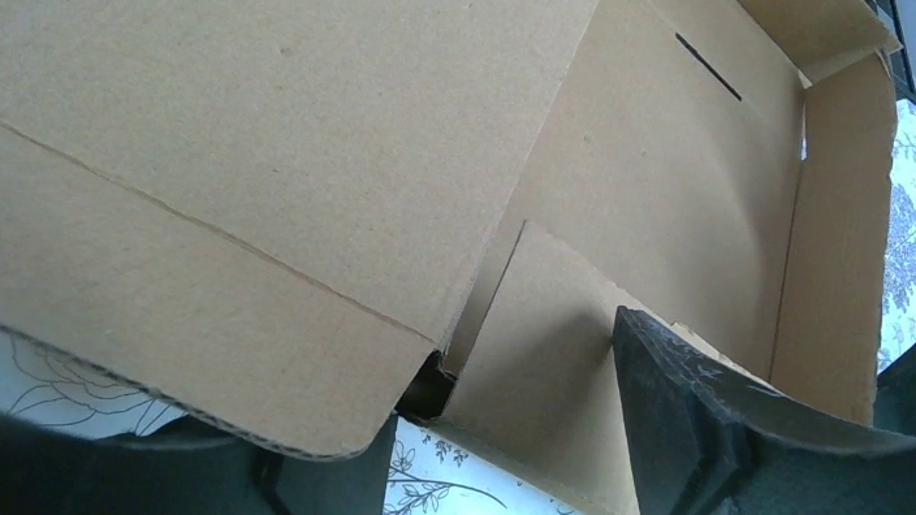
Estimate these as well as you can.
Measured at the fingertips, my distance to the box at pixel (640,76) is 0.183 m.
